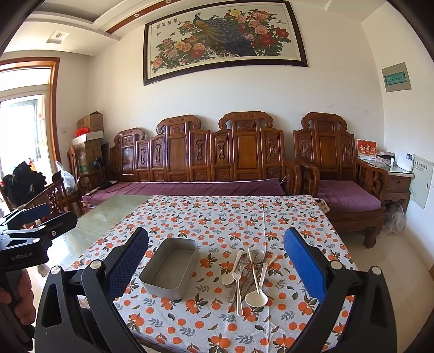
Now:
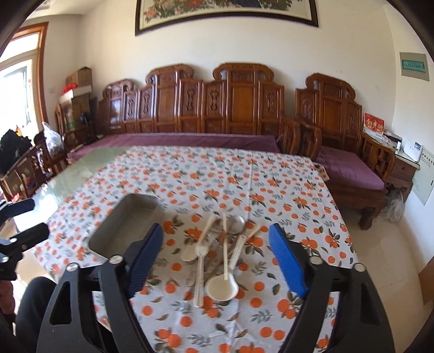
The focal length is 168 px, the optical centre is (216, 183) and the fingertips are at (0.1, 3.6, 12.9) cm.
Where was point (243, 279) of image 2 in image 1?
[270, 292]
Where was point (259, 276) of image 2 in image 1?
[281, 289]
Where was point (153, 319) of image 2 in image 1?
[205, 330]
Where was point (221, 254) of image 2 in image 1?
[251, 277]
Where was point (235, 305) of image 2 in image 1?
[266, 311]
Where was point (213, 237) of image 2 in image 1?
[243, 266]
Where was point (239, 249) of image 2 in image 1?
[263, 273]
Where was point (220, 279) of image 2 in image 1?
[254, 293]
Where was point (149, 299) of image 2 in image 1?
[200, 316]
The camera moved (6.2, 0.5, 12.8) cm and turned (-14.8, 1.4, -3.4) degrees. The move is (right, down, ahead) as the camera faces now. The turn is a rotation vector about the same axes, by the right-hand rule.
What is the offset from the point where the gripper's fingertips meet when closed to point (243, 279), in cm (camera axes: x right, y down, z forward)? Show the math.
In image 1: (270, 292)
Lens distortion: too large to triangulate
Estimated depth: about 28.0 cm
Right of the camera: about 5.3 cm
Down from the camera: about 18.4 cm
Offset = (right, down, depth) - fingertips = (5.3, 18.4, 28.0) - (0.1, 3.6, 12.9) = (5.2, 14.8, 15.1) cm
Between the fingers? no
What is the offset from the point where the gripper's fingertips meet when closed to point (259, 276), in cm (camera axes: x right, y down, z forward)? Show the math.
In image 1: (281, 289)
Lens distortion: too large to triangulate
Estimated depth: about 28.3 cm
Right of the camera: about 8.5 cm
Down from the camera: about 18.2 cm
Offset = (right, down, depth) - fingertips = (8.5, 18.2, 28.3) - (0.1, 3.6, 12.9) = (8.4, 14.6, 15.4) cm
Between the fingers? no
